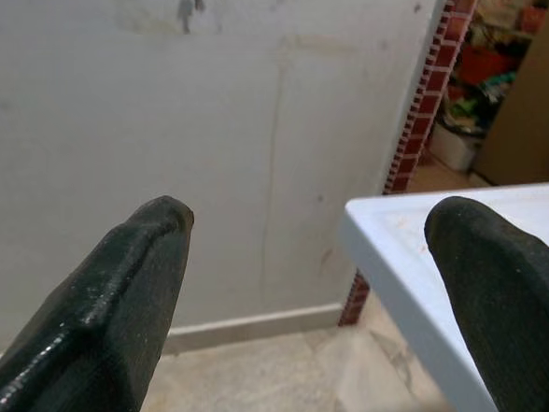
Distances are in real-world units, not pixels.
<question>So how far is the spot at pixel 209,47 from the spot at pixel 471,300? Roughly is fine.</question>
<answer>Around 654 mm</answer>
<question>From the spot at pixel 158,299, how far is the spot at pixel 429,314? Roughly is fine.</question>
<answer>Around 262 mm</answer>
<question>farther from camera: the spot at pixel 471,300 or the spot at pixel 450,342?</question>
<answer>The spot at pixel 450,342</answer>
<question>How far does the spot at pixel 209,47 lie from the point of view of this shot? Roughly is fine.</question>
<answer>Around 645 mm</answer>
